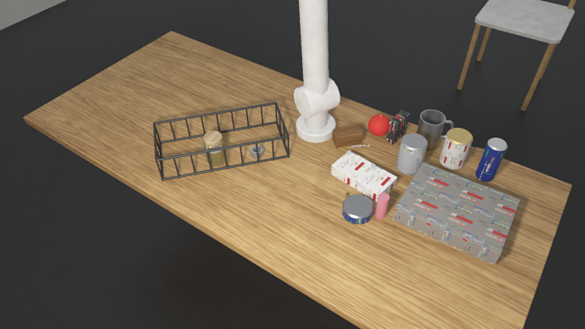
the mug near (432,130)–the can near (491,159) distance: 0.19 metres
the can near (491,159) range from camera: 1.26 metres
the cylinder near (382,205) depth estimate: 1.20 metres
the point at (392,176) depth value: 1.30 metres
